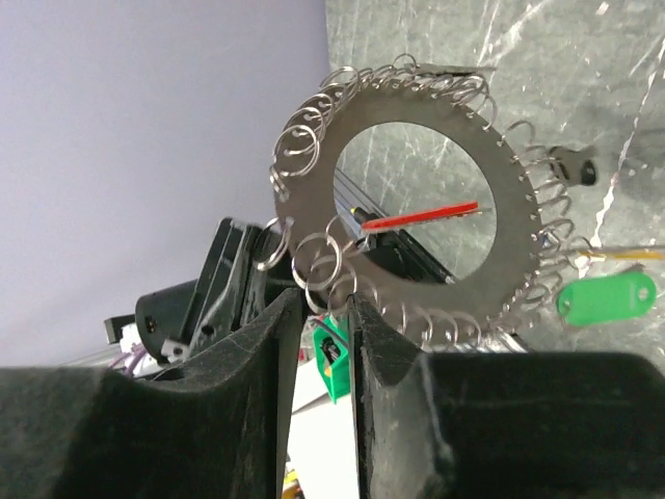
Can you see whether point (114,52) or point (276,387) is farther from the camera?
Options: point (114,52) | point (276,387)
point (114,52)
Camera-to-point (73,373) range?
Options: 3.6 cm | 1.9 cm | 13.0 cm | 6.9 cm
3.6 cm
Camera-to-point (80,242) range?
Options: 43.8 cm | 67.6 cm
67.6 cm
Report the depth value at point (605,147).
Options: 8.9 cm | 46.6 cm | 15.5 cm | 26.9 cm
26.9 cm
